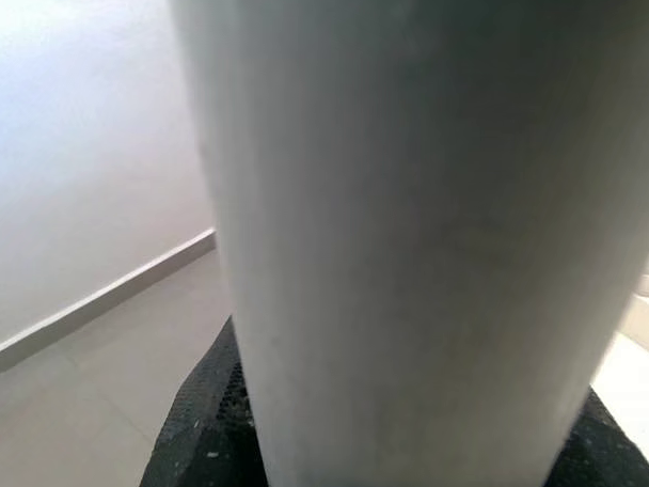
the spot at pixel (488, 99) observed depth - 39 mm.
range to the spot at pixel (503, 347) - 52 mm.
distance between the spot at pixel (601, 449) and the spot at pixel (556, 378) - 15 mm.
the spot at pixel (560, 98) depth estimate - 39 mm.
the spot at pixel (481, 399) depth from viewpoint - 57 mm.
